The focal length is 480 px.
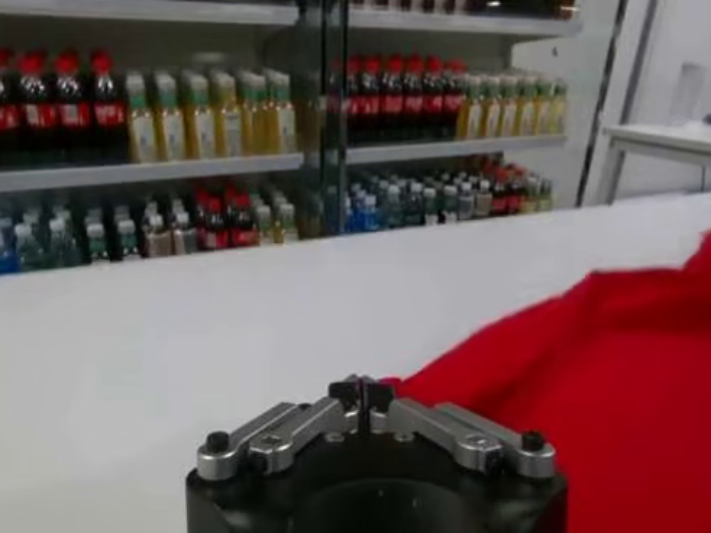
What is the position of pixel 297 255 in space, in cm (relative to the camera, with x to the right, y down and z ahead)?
(-6.0, -1.1, 48.9)

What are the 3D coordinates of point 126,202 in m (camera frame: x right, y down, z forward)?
(-0.665, -0.187, 1.352)

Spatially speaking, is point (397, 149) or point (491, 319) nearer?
point (491, 319)

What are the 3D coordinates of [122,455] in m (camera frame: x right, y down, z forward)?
(-0.123, 0.099, 0.242)

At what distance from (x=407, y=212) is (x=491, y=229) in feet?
3.133

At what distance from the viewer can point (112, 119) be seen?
108.9cm

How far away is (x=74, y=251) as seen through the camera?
3.733 ft

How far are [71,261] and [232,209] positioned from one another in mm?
423

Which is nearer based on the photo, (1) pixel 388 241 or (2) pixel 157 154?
(1) pixel 388 241

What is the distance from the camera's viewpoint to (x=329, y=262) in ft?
1.557

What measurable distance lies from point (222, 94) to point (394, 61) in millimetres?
500

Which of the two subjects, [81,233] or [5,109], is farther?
[81,233]

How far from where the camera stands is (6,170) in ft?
3.354

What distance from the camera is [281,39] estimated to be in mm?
1333

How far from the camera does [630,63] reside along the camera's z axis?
251.1 centimetres

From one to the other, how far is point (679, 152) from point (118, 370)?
1.548 metres

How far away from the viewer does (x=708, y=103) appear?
2.859 m

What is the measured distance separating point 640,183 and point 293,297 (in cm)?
294.9

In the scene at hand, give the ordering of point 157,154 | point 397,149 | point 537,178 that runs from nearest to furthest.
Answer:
1. point 157,154
2. point 397,149
3. point 537,178

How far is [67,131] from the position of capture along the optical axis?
3.468 feet

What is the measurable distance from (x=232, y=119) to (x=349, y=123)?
331 millimetres

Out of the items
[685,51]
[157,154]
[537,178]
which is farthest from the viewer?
[685,51]

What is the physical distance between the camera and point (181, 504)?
0.715 feet
